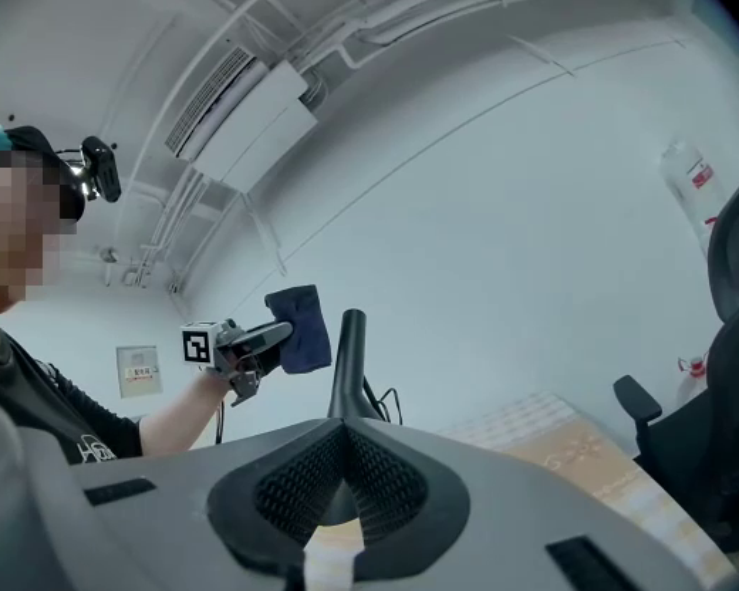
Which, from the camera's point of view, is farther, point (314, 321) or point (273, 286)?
point (273, 286)

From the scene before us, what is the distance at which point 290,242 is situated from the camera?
1.591m

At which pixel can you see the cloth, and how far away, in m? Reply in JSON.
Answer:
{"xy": [300, 326], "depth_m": 0.344}

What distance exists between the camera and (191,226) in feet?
6.223

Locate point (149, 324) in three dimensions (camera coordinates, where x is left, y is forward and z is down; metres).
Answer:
(2.623, 1.795, 0.304)

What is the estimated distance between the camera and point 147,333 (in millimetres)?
1722

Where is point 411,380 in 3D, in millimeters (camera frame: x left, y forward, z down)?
(-225, 1064, 437)

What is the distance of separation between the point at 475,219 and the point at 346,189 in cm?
86.7

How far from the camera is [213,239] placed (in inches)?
80.76

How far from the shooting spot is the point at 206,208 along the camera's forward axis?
5.991ft

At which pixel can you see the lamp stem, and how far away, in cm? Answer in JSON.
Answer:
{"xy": [350, 364], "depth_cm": 31.2}

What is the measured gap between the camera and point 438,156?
3.820ft

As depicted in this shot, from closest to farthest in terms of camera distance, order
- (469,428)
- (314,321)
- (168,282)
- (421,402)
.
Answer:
(314,321) < (469,428) < (421,402) < (168,282)

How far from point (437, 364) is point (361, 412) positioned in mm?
859

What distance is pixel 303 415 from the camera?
132.4cm

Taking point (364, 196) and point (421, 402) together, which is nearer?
point (421, 402)

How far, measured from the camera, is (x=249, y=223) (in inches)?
72.74

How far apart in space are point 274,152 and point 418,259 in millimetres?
1408

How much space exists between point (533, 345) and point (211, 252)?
9.799 ft
